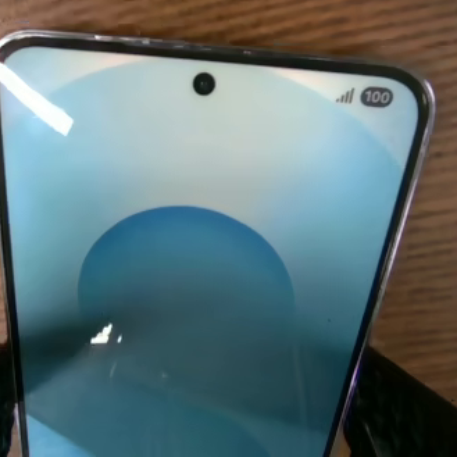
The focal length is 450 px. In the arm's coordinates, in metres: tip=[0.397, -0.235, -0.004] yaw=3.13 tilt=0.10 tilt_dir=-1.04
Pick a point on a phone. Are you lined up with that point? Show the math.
Phone: at (199, 235)
Spot straight below the gripper: (180, 368)
Gap right in the image ≈ 0.003 m
Gap up in the image ≈ 0.033 m
Image right, in the arm's axes = (cos(yaw), sin(yaw)) = (cos(3.13), sin(3.13)) = (-1.000, 0.012)
Image up, in the arm's axes = (-sin(yaw), cos(yaw)) = (-0.012, -1.000)
Move = gap right × image right + gap up × image up = 0.003 × (-1.000, 0.012) + 0.033 × (-0.012, -1.000) = (-0.003, -0.033) m
New position = tip + move = (0.397, -0.235) + (-0.003, -0.033) = (0.394, -0.268) m
Distance to move = √((-0.003)² + (-0.033)²) = 0.033 m
Lined up (within 0.02 m)? 0.033 ≥ 0.02, so no
